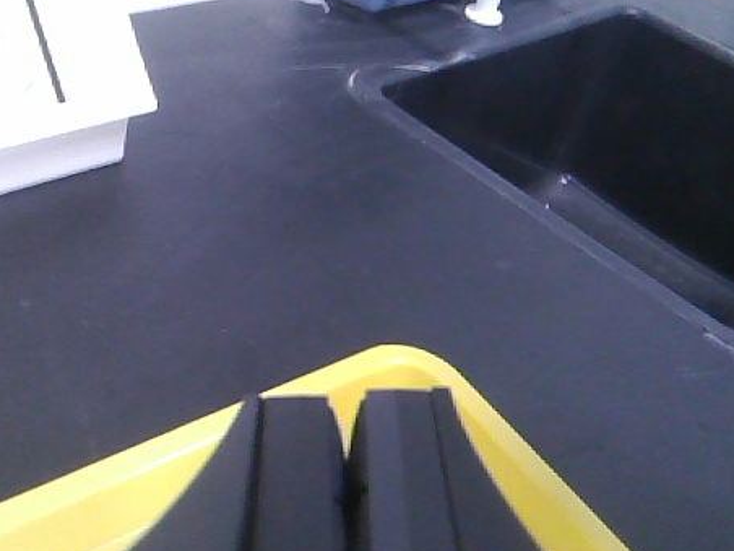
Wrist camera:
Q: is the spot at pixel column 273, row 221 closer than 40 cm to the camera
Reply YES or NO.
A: NO.
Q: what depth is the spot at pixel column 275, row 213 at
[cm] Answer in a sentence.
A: Its depth is about 57.6 cm.
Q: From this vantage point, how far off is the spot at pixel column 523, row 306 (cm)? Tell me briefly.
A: 55.3 cm or so.
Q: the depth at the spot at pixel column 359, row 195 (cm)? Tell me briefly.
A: Depth: 61.3 cm.
